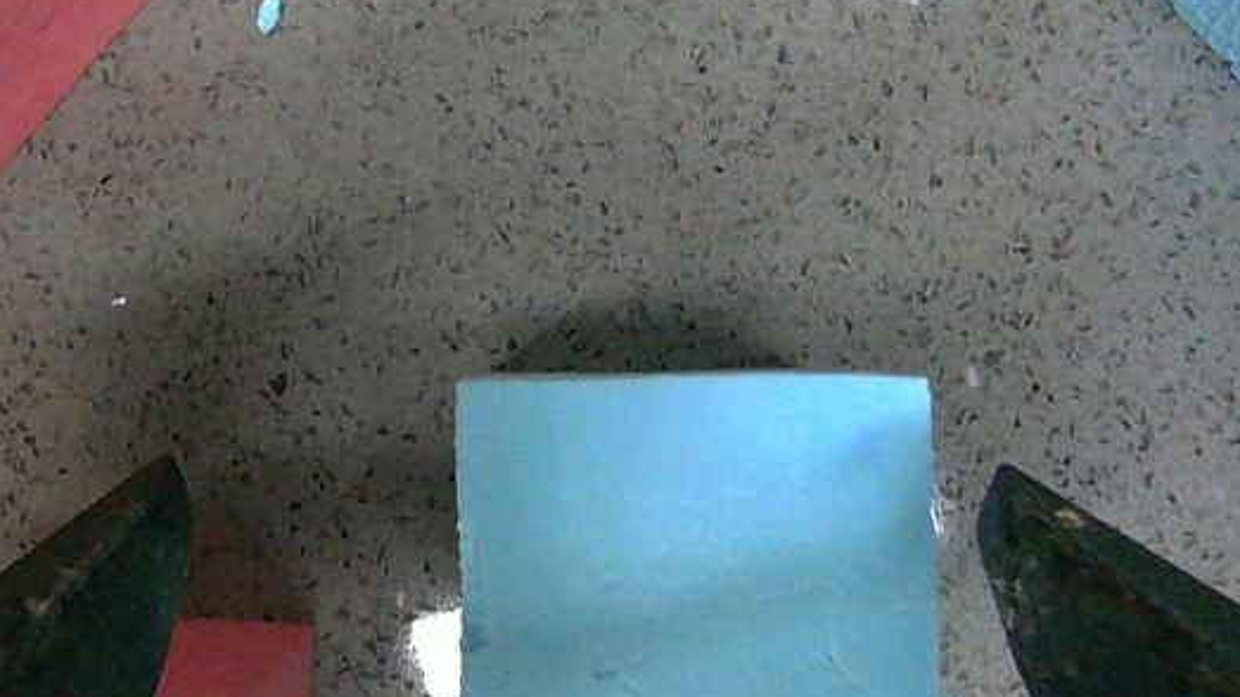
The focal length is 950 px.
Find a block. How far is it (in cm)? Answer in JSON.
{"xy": [693, 608], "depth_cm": 11.5}
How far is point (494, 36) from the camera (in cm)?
18.4
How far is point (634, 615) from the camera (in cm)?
11.6
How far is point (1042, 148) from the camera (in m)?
0.177
